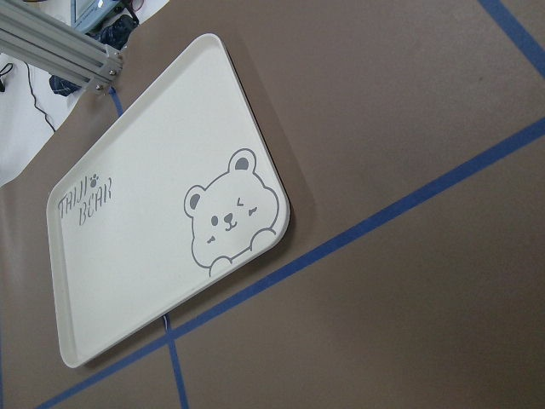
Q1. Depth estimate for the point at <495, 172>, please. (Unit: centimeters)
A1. 25.8

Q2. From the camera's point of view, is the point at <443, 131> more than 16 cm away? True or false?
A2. true

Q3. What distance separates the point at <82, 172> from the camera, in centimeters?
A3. 57.0

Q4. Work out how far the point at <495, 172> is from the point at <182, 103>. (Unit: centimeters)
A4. 33.8

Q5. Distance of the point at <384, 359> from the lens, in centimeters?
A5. 27.8

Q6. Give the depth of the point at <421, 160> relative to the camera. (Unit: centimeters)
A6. 28.7

